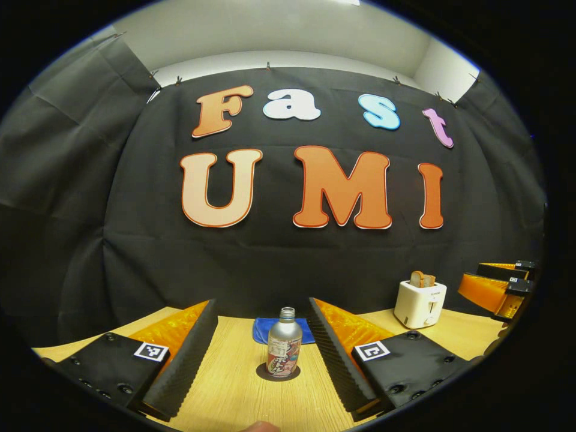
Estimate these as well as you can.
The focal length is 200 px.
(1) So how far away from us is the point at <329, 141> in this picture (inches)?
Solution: The distance from the camera to the point at <329, 141> is 27.9 in.
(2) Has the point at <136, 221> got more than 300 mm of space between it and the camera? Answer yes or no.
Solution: yes
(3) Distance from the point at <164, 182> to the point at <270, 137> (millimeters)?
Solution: The 3D distance between the point at <270, 137> and the point at <164, 182> comes to 470 mm.
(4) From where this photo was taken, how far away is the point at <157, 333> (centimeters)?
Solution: Measured from the camera, the point at <157, 333> is 7.3 cm away.
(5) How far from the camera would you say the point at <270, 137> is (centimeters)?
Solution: The camera sees the point at <270, 137> at a depth of 69.4 cm.
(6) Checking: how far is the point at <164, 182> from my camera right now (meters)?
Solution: Along the camera's viewing axis, the point at <164, 182> is 0.628 m out.
